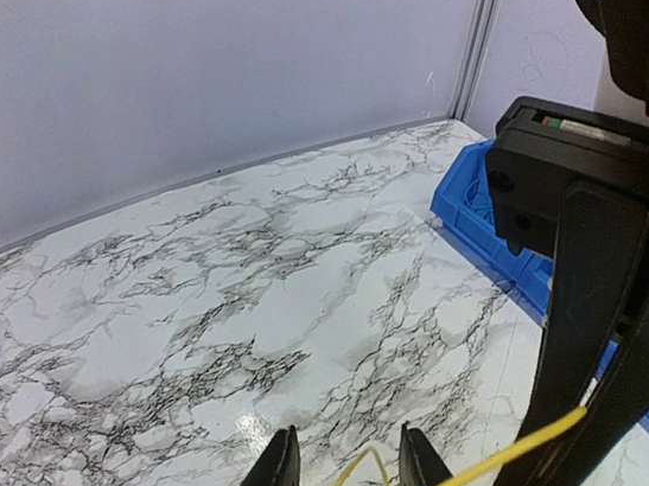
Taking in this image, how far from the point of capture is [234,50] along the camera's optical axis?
1.629ft

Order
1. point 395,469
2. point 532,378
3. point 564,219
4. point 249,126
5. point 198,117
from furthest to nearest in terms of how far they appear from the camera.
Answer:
point 249,126 → point 198,117 → point 532,378 → point 395,469 → point 564,219

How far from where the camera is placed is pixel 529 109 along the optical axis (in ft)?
0.318

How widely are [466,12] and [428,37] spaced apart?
112mm

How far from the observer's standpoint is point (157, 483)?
27.1 centimetres

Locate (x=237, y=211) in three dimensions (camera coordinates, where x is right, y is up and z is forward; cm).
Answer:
(-11.5, 4.1, 52.2)

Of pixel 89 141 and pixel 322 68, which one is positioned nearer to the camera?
pixel 89 141

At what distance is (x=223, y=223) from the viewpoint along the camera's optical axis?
503 millimetres

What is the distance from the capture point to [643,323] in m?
0.058

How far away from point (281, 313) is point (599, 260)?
0.362 m

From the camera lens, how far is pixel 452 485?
2.50 inches

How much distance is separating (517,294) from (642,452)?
24.4cm

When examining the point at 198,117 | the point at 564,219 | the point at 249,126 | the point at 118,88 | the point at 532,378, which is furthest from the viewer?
the point at 249,126

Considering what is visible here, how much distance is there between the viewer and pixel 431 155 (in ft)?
2.189

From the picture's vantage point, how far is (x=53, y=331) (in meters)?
0.361

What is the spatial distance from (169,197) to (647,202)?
553 millimetres

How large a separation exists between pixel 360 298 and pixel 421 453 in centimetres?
35.6

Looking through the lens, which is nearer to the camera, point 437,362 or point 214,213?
point 437,362

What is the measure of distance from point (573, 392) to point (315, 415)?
298 mm

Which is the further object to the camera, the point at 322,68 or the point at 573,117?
the point at 322,68

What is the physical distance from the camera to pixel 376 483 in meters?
0.287

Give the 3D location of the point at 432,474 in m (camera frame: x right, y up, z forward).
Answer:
(0.021, -0.046, 0.068)

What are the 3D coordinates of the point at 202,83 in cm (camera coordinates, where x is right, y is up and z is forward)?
(-16.9, 21.7, 50.3)
